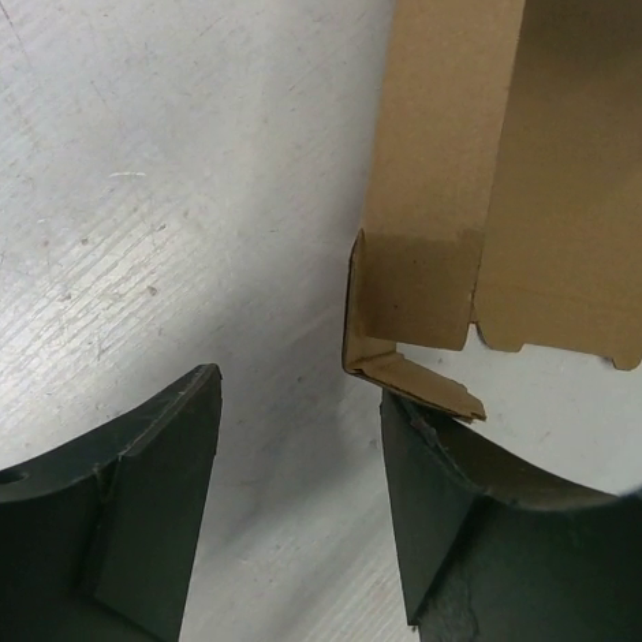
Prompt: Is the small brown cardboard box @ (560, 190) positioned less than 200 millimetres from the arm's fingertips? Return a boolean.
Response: true

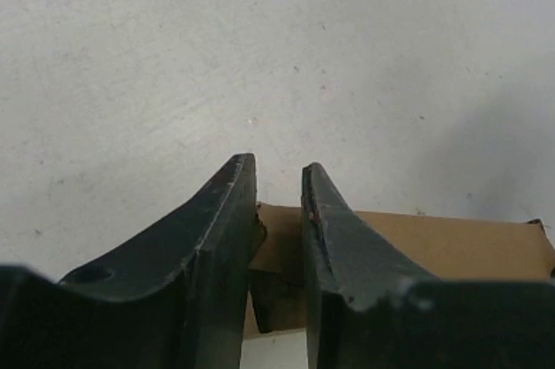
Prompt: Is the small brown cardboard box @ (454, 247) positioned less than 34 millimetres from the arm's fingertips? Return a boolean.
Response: false

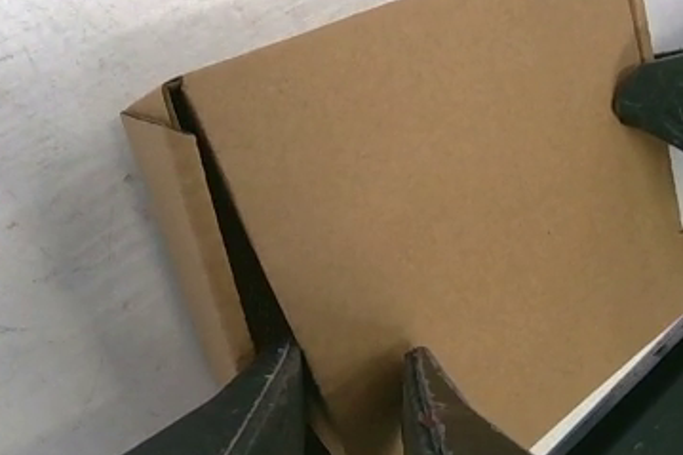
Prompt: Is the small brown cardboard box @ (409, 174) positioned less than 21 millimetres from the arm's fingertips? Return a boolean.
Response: false

